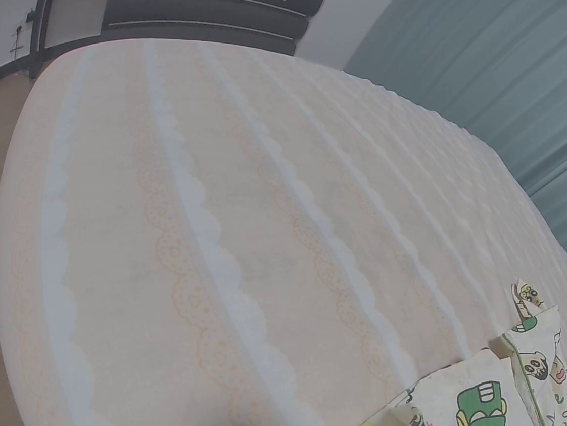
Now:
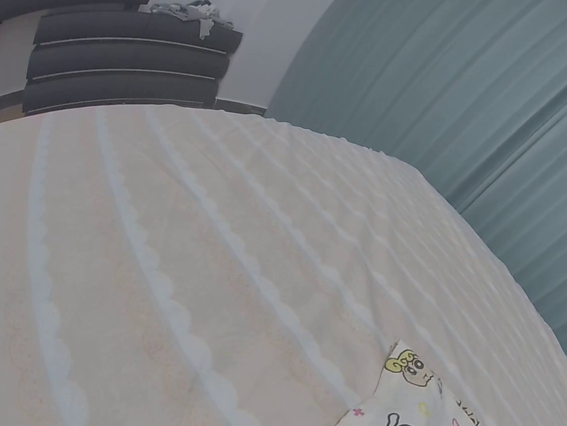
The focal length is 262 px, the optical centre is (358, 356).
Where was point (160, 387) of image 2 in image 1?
[395, 261]
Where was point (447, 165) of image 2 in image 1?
[520, 149]
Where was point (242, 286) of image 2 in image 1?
[421, 214]
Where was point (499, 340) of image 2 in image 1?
[564, 310]
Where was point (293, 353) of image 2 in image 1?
[457, 267]
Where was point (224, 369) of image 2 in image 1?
[426, 263]
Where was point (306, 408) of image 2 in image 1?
[470, 303]
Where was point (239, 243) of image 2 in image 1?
[409, 184]
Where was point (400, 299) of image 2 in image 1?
[504, 254]
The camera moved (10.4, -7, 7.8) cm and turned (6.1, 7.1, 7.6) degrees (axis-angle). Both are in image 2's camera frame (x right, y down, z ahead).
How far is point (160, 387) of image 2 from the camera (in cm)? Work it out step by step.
Match in image 1: (395, 261)
Lens distortion: too large to triangulate
Estimated depth: about 12.3 cm
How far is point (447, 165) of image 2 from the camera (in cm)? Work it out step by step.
Match in image 1: (520, 149)
Lens distortion: too large to triangulate
Estimated depth: about 112.4 cm
